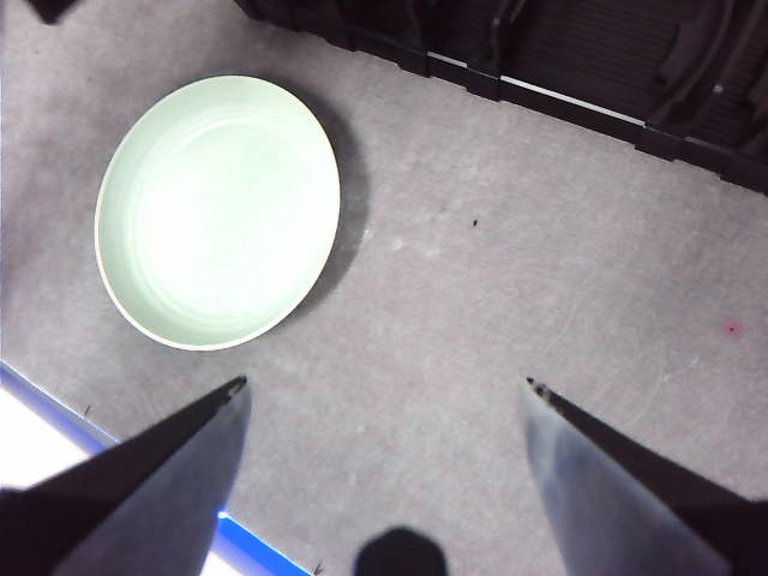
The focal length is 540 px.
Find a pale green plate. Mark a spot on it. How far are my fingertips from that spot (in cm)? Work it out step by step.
Where the fingertips would meet: pixel (393, 390), depth ≈ 13.4 cm
Pale green plate: pixel (217, 209), depth ≈ 41.3 cm
Ahead = object depth − fingertip depth = 41.3 − 13.4 = 27.9 cm
Right of the fingertips ≈ -13.4 cm
Down from the fingertips ≈ -8.5 cm
Straight-line distance = √(ahead² + right² + down²) = √(27.9² + (-13.4)² + (-8.5)²) = 32.1 cm
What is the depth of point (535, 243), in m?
0.344
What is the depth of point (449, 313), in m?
0.354
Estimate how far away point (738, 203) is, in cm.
31.4
